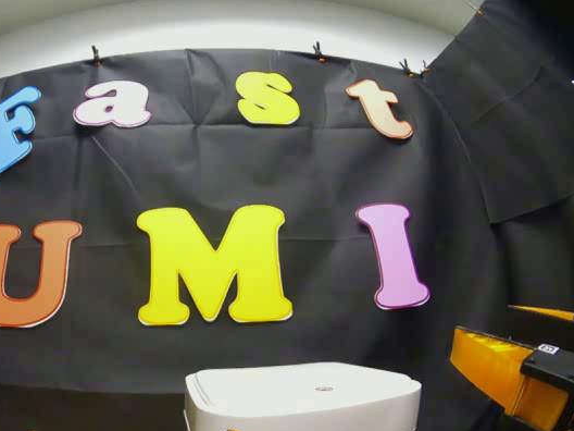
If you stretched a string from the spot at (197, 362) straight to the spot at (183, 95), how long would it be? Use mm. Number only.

810

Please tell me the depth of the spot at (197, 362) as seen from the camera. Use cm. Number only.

62.5

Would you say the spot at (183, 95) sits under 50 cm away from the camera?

Nope

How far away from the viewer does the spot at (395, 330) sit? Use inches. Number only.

30.6

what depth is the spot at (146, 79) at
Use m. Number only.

0.942

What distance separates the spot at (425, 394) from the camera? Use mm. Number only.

717

